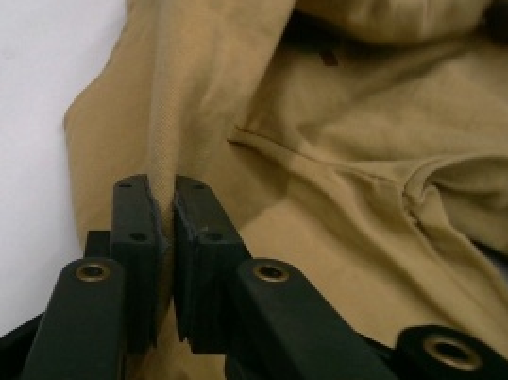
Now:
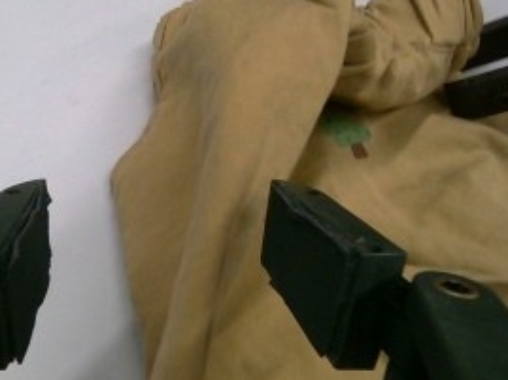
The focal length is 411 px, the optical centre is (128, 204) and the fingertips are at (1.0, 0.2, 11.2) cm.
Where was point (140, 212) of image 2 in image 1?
[93, 144]
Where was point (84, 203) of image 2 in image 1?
[31, 151]
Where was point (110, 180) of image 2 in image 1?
[65, 117]
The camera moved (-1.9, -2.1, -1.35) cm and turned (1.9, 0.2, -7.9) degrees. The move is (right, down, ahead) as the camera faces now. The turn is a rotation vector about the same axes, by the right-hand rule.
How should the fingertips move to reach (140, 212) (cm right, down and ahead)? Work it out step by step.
In image 1: (93, 144)
Lens distortion: small
Without the rotation = (93, 144) rotated by (-1.9, -0.2, 7.9) degrees = (99, 153)
Disparity in y = 153 - 212 = -59 px
Pixels from centre = 153 - 204 = -51 px
Depth = (focal length · move down - pixels from centre · move ahead) / disparity = (411 · (-2.1) - (-51) · (-1.35)) / (-59) = (-863.1 - 68.85) / (-59) = -931.95 / (-59) = 15.8 cm
Right of the camera = (x - centre x) · depth / focal length = (140 - 128) · 15.8 / 411 = 0.5 cm
Down from the camera = (y - centre y) · depth / focal length = (212 - 204) · 15.8 / 411 = 0.3 cm
Offset = (right, down, depth) - fingertips = (0.5, 0.3, 15.8) - (1.0, 0.2, 11.2) = (-0.5, 0.1, 4.6) cm
Would closing now pinch that exact spot? no
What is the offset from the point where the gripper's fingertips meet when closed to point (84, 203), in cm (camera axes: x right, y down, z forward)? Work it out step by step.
In image 1: (31, 151)
Lens distortion: small
Without the rotation = (31, 151) rotated by (-1.9, -0.2, 7.9) degrees = (37, 152)
Disparity in y = 152 - 203 = -51 px
Pixels from centre = 152 - 204 = -52 px
Depth = (focal length · move down - pixels from centre · move ahead) / disparity = (411 · (-2.1) - (-52) · (-1.35)) / (-51) = (-863.1 - 70.2) / (-51) = -933.3 / (-51) = 18.3 cm
Right of the camera = (x - centre x) · depth / focal length = (84 - 128) · 18.3 / 411 = -2.0 cm
Down from the camera = (y - centre y) · depth / focal length = (203 - 204) · 18.3 / 411 = 0.0 cm
Offset = (right, down, depth) - fingertips = (-2.0, 0.0, 18.3) - (1.0, 0.2, 11.2) = (-3.0, -0.2, 7.1) cm
Would closing now pinch that exact spot? no
